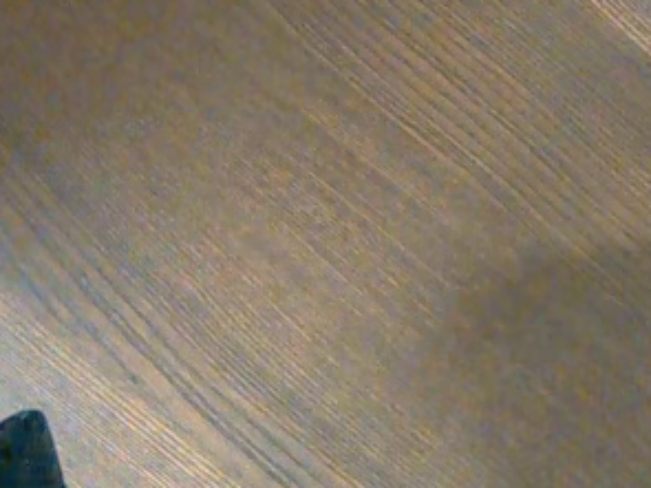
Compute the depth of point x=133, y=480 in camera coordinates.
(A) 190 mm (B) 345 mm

B

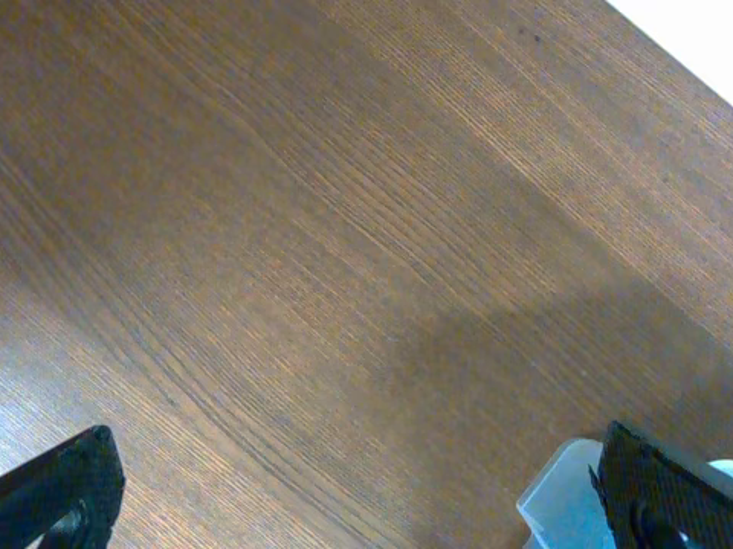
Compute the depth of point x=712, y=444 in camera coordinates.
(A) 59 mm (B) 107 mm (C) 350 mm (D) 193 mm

C

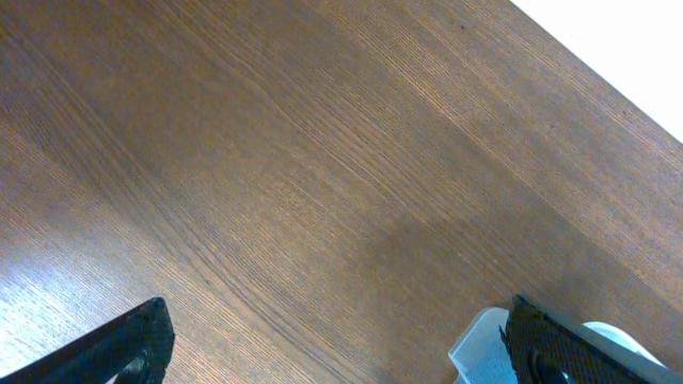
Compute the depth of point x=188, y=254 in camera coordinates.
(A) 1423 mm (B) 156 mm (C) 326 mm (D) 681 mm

C

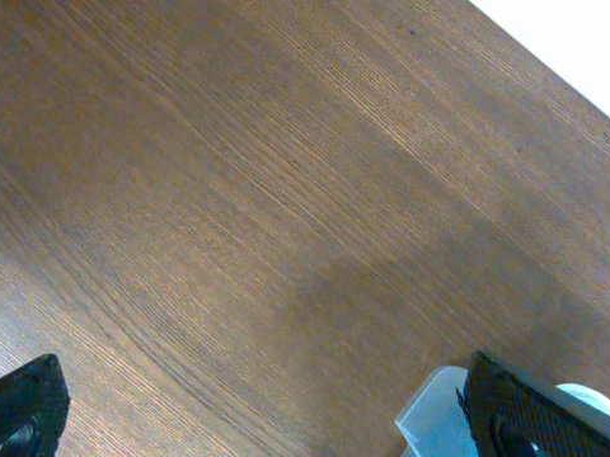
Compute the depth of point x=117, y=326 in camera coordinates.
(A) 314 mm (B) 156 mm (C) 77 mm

A

